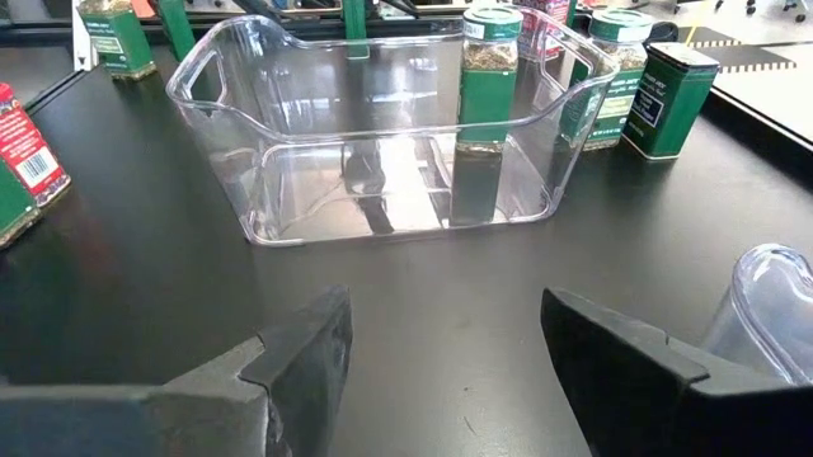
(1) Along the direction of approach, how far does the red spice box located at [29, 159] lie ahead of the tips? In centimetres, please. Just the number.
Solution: 20.1
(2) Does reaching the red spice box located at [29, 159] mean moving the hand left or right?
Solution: left
